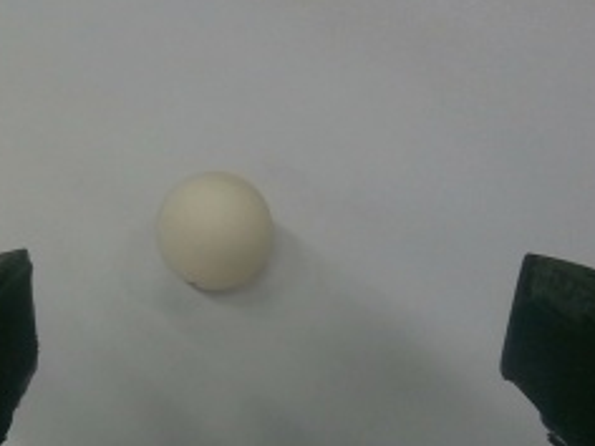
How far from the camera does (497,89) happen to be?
10.94 inches

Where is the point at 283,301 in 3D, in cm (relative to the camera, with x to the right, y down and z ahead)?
(-0.6, 2.9, 20.1)

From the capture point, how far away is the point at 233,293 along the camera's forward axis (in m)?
0.20

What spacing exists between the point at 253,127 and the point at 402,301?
0.323 ft

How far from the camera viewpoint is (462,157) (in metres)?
0.25

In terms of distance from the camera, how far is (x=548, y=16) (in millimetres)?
314

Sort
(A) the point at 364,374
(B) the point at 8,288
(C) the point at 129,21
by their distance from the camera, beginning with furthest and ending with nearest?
(C) the point at 129,21
(A) the point at 364,374
(B) the point at 8,288

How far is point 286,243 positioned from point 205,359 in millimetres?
56

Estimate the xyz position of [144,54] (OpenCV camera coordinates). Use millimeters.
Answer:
(-74, -82, 260)

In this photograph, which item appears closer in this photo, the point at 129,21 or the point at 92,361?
the point at 92,361

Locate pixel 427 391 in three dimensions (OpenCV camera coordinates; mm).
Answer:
(43, 57, 191)

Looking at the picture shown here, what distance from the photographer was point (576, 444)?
0.08 meters

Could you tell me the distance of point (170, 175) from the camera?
22.4 centimetres

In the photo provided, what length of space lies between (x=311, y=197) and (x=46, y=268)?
10.8 cm

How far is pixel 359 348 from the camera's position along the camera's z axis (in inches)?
7.69

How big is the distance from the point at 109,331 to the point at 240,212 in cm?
6.3

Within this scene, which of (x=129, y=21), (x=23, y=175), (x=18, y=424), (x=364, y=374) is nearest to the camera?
(x=18, y=424)

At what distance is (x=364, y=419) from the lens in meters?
0.18

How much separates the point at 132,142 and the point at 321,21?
0.12m

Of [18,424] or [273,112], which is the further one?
[273,112]

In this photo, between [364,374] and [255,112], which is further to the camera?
[255,112]

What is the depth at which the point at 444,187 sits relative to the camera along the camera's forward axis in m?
0.24

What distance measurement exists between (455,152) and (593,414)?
184mm
